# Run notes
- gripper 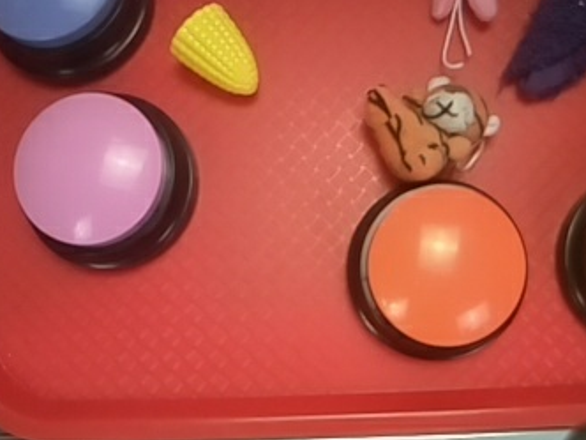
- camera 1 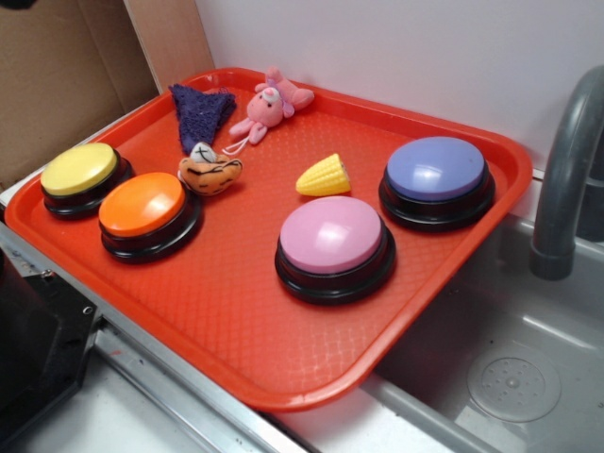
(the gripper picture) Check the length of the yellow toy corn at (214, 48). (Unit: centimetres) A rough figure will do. 5 cm
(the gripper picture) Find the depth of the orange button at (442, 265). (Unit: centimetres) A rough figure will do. 26 cm
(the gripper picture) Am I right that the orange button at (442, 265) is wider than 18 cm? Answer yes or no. no
